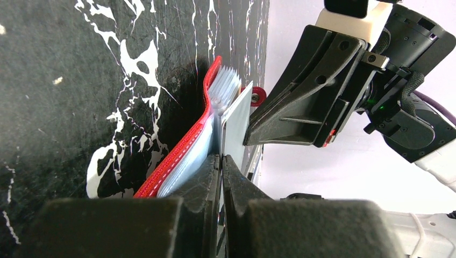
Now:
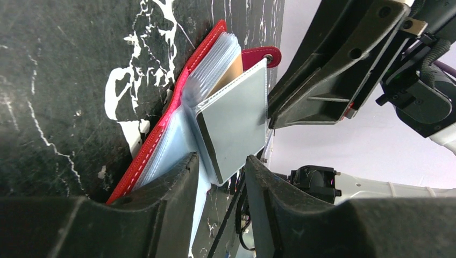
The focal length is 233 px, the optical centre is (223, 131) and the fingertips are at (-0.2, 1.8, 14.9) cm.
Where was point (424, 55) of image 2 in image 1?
[402, 87]
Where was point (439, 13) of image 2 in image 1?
[410, 50]
